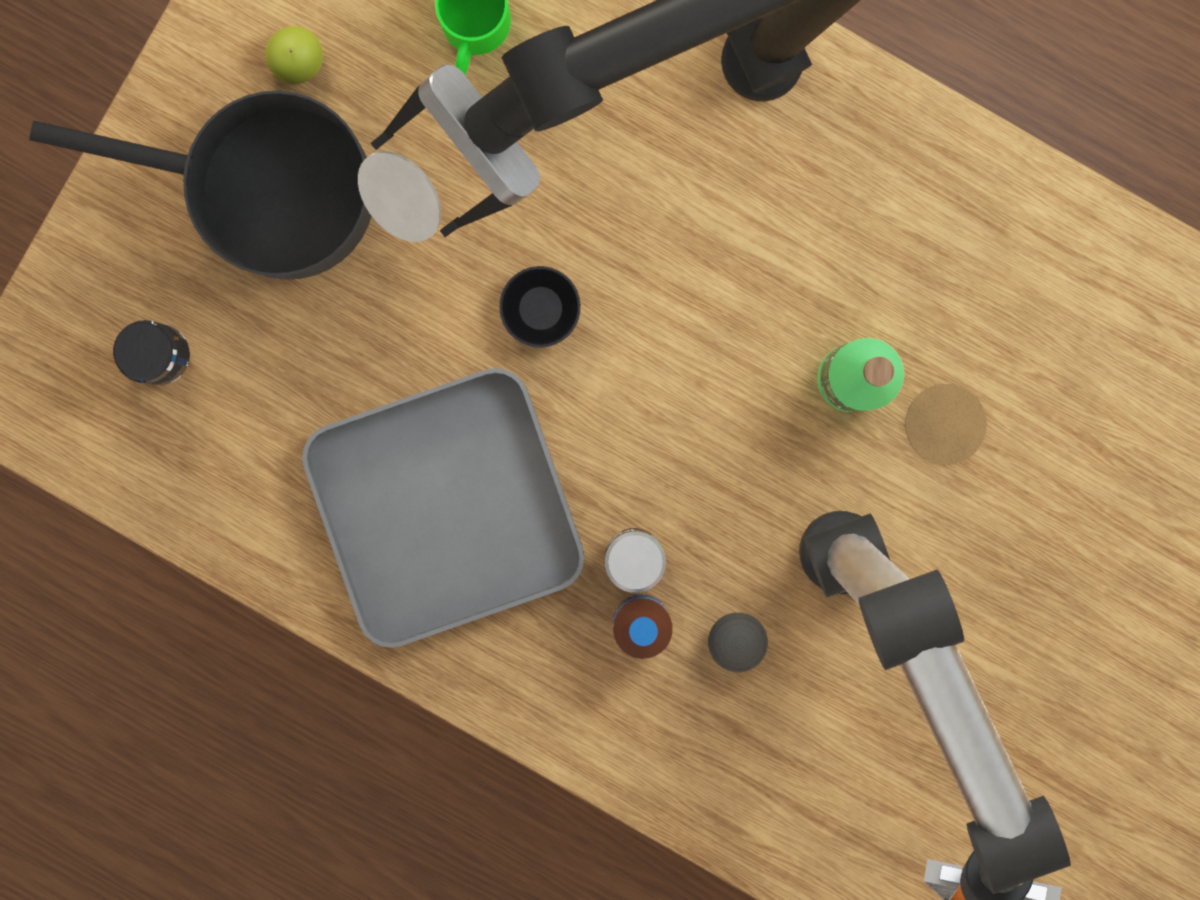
1. What's the distance to the bottle at (642, 626) from the camera position? Measure in meters.
2.82 meters.
2. How far does the bowl at (540, 306) lie from the point of view of this shot? Measure in meters.
2.95 meters.
3. What's the camera's distance to the jar at (151, 353)? Measure in meters.
2.83 meters.
